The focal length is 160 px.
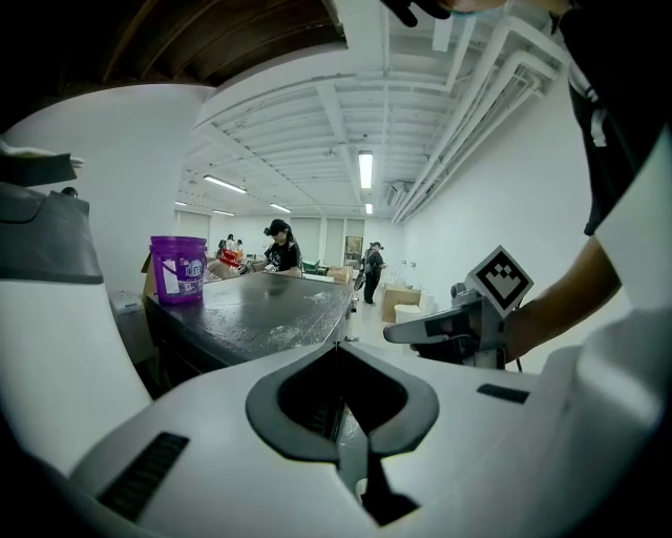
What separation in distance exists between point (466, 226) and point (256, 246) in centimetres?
528.8

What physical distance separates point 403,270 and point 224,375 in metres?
5.247

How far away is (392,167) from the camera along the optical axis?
2.589 metres

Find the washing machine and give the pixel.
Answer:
(263,311)

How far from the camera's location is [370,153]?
1.745 m

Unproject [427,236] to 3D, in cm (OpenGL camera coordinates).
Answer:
(201.0, 66.2, -309.9)

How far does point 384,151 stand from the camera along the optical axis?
7.024ft

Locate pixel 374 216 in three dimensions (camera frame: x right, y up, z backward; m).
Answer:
(1.293, 1.646, -4.932)

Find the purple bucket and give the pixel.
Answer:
(179, 269)

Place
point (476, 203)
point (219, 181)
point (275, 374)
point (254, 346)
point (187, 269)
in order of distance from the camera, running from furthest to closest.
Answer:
point (219, 181)
point (476, 203)
point (187, 269)
point (254, 346)
point (275, 374)

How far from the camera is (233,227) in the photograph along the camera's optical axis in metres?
4.808

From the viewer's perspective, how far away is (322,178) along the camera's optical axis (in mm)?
3343

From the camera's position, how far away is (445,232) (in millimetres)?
2257

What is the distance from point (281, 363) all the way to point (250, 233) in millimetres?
5600

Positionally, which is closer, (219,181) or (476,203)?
(476,203)

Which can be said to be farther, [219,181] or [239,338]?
[219,181]

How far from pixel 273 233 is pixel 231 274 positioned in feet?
2.649

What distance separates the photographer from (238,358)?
0.202 metres

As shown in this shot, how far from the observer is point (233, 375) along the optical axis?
0.061 m
